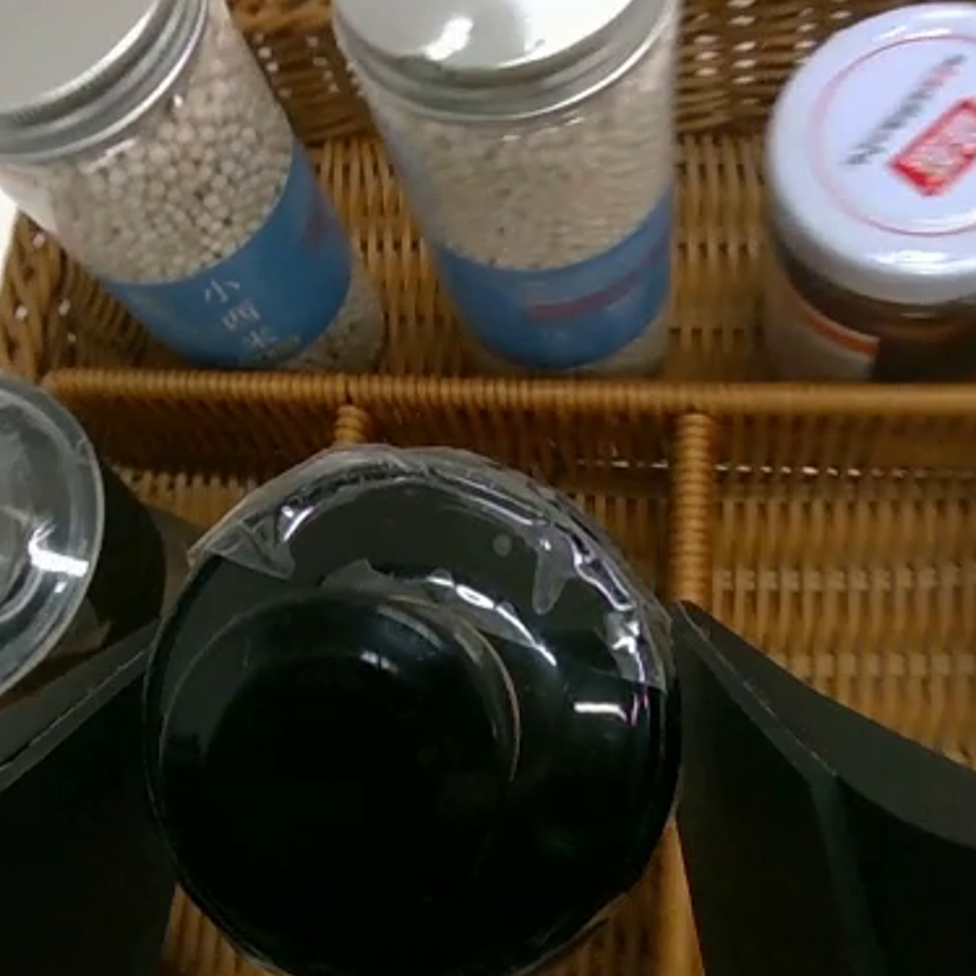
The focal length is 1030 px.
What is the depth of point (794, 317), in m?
0.23
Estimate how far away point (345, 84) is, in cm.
31.2
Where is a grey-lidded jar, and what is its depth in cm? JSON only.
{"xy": [58, 30], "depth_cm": 17.5}
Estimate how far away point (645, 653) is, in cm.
10.9
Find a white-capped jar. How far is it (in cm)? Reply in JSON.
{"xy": [940, 137], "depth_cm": 19.7}
